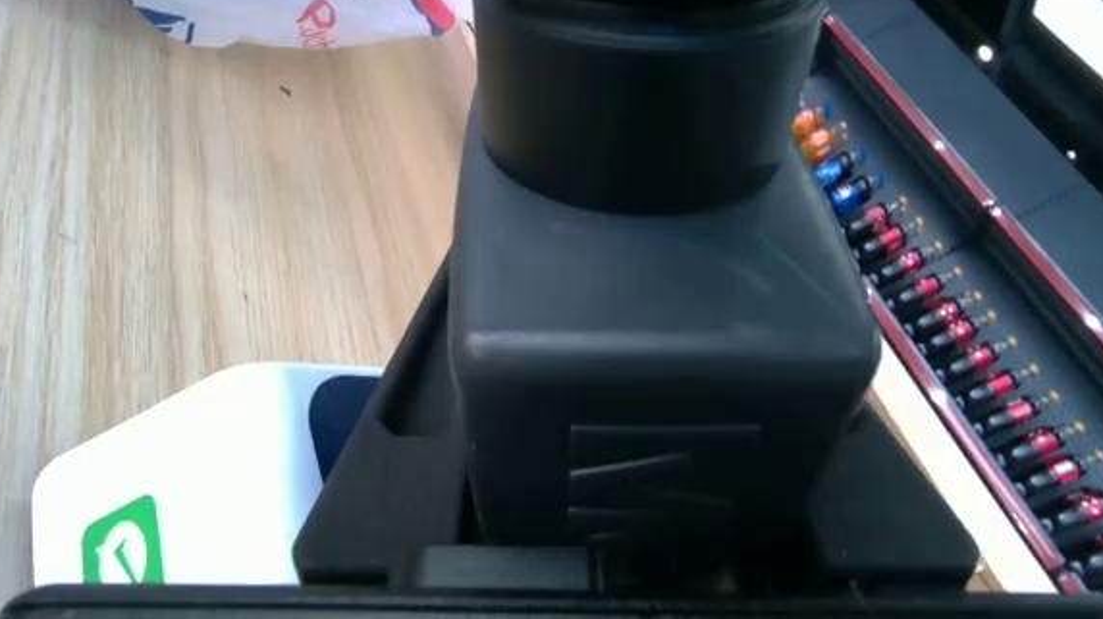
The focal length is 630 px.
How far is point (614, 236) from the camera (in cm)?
6.2
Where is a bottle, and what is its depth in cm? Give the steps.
Pixel: (1042, 442)
Edges: (998, 460), (1082, 425)
Size in the image = √((1082 − 998)² + (460 − 425)²) = 91 px
True size ≈ 20.1 cm
Distance = focal length × true size / size in the image = 630 × 20.1 / 91 = 139.2 cm
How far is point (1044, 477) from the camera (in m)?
1.402
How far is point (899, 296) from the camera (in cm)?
161.4
